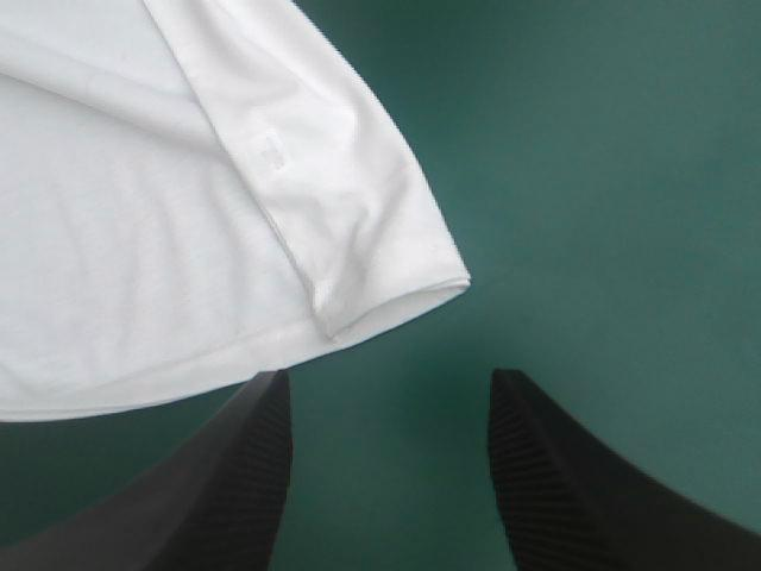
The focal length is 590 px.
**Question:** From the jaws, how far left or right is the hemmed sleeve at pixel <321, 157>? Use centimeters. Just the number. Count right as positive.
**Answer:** -2.9

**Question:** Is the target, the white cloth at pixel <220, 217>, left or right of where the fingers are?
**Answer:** left

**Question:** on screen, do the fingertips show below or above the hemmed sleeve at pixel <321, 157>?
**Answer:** below

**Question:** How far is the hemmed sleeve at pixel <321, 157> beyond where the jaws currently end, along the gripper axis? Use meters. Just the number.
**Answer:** 0.177

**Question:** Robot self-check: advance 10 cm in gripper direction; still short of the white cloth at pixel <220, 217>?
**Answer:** yep

